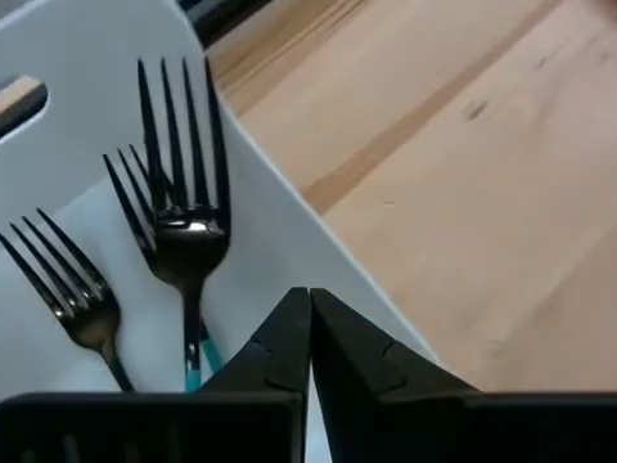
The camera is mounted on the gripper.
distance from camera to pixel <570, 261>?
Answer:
0.187 metres
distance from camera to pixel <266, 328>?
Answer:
0.078 metres
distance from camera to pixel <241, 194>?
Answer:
0.168 metres
